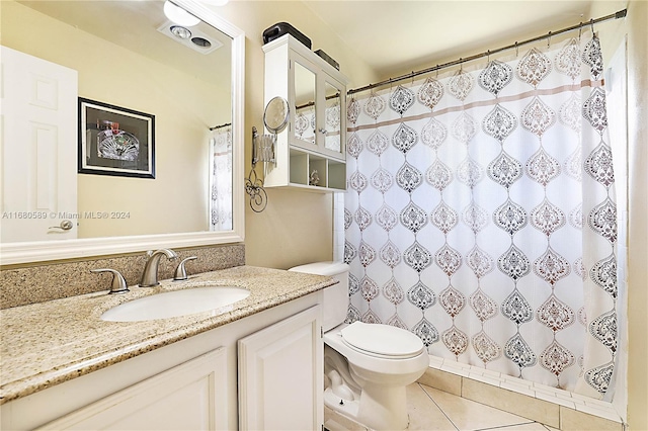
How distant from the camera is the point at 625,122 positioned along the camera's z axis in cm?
144

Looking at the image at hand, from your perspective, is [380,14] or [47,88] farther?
[380,14]

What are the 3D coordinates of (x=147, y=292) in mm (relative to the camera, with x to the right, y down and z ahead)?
(-566, 248, 960)

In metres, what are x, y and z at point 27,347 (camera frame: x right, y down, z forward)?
(-0.54, 0.24, 0.55)

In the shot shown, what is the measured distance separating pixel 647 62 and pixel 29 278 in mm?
2243

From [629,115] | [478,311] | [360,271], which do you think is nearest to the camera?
[629,115]

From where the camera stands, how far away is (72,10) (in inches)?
37.5

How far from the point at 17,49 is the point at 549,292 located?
237 centimetres

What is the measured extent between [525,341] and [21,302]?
2.18 metres

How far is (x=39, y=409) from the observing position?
0.48m

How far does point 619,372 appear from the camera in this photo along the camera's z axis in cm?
144

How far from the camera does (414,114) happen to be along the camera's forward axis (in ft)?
6.38

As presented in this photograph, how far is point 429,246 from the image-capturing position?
6.23 feet

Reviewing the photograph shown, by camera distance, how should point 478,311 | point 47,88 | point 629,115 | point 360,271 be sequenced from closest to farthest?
point 47,88 → point 629,115 → point 478,311 → point 360,271

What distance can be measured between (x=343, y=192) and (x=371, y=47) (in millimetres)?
1227

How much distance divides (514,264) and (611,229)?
0.44m

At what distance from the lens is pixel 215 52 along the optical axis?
136 cm

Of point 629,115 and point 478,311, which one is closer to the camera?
point 629,115

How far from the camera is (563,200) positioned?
1.56 m

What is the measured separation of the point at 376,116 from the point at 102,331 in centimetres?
191

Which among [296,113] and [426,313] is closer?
[296,113]

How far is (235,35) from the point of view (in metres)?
1.41

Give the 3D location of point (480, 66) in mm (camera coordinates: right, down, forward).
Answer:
(920, -879, 1765)
